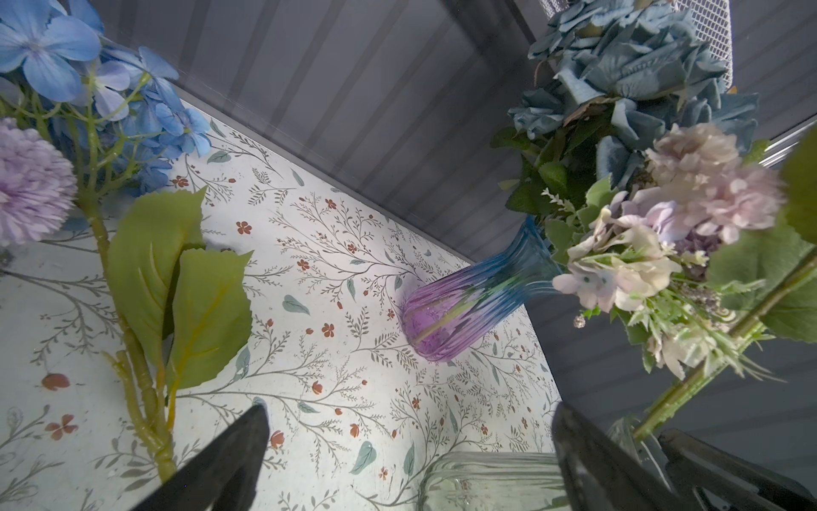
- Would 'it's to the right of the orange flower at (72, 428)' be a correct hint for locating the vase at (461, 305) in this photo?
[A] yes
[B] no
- A
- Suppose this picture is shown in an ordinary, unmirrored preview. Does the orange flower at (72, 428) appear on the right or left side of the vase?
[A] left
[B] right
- A
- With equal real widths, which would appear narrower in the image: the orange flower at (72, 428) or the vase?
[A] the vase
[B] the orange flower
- A
